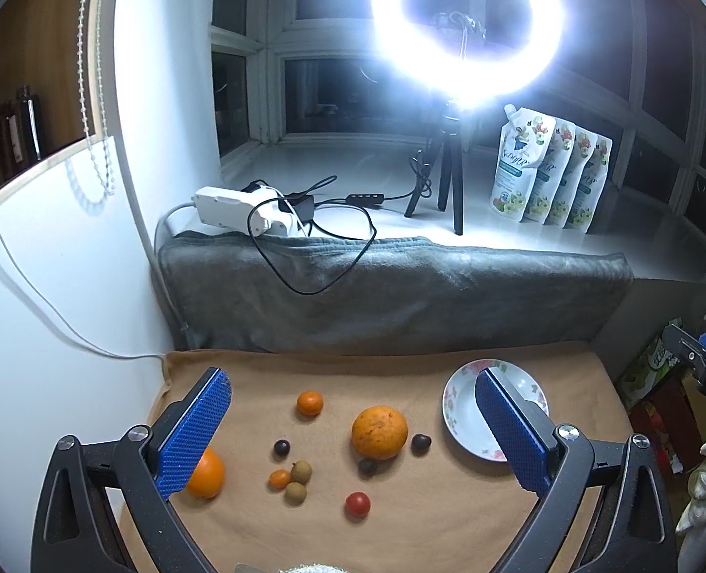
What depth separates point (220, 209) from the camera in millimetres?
367

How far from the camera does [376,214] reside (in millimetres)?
494

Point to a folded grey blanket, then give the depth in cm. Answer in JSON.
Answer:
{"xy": [398, 292], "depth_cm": 39.9}

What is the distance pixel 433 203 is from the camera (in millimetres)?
547

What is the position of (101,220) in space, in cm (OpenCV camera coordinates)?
(-31.0, -8.0, 26.4)

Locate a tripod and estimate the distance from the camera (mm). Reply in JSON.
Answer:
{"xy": [448, 175], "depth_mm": 449}

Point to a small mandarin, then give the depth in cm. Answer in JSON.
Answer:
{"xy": [309, 403], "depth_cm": 40.0}

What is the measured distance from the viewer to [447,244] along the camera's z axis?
42.3 centimetres

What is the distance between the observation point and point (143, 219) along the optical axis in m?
0.346

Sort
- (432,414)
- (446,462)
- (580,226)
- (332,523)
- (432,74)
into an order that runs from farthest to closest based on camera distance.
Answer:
(580,226) > (432,414) > (446,462) > (432,74) > (332,523)

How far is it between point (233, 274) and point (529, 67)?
0.506 m

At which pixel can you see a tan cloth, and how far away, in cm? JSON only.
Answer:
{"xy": [432, 533], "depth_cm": 26.9}

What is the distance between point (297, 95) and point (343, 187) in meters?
0.620

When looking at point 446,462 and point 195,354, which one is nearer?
point 446,462

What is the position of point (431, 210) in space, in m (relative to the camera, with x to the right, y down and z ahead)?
(0.143, -0.138, 0.519)

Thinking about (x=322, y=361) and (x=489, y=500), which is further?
(x=322, y=361)

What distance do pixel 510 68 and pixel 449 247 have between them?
10.86 inches

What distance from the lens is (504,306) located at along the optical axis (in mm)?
418

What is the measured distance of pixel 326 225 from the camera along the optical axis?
1.502ft

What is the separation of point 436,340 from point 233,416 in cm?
33.8

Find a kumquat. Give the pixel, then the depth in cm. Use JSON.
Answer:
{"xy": [279, 479], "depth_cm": 31.8}

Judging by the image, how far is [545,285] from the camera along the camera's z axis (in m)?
0.395

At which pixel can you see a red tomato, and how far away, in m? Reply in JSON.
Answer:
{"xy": [357, 504], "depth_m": 0.286}
